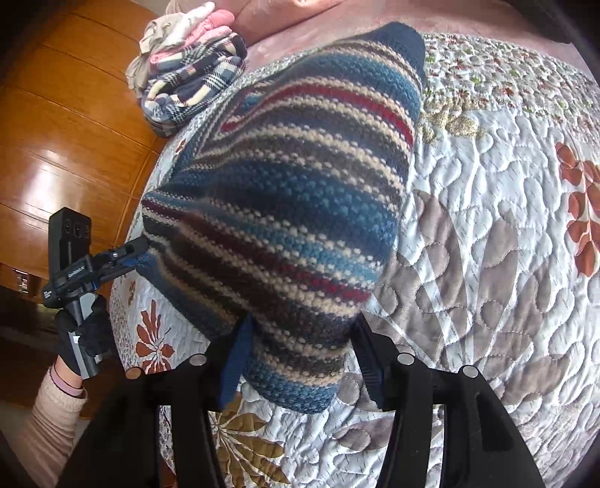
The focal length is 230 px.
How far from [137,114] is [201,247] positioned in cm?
188.9

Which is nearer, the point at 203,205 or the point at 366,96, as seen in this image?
the point at 366,96

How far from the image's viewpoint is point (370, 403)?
11.5 centimetres

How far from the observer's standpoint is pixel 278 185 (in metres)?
0.10

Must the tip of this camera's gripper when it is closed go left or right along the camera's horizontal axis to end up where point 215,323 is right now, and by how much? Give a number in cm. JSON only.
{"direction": "left", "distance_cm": 5.2}

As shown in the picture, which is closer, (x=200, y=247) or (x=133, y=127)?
(x=200, y=247)

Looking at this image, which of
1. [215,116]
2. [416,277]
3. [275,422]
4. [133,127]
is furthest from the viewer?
[133,127]

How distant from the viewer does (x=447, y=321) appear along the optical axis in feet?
0.35

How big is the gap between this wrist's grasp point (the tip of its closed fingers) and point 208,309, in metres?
0.06

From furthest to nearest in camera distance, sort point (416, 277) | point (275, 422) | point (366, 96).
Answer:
point (275, 422)
point (416, 277)
point (366, 96)

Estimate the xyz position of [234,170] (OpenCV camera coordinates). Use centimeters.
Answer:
(-3.7, -4.7, 11.8)

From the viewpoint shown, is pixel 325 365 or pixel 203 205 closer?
pixel 325 365

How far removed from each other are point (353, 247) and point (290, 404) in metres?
0.09

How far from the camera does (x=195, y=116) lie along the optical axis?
449 millimetres

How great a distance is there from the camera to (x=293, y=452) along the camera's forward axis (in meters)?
0.13

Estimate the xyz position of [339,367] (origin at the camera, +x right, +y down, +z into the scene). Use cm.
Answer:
(2.1, 5.9, 11.0)

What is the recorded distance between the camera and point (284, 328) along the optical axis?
10.3 centimetres

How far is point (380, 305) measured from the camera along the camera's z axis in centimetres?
13.1

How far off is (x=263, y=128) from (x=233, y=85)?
452 mm

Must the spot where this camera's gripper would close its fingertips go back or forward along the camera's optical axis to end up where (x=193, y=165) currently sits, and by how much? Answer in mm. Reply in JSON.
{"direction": "forward", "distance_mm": 66}

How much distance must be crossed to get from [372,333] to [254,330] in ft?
0.19

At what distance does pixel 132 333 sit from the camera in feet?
1.20

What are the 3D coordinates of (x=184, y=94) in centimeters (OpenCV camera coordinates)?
(-26.8, -37.0, 38.4)

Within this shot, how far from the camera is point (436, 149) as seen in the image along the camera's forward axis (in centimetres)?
13.1

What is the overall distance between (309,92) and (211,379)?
145 millimetres

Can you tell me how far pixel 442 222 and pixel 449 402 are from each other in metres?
0.10

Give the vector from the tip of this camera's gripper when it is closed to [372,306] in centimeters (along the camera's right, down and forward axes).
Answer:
(4.3, -0.5, 0.5)
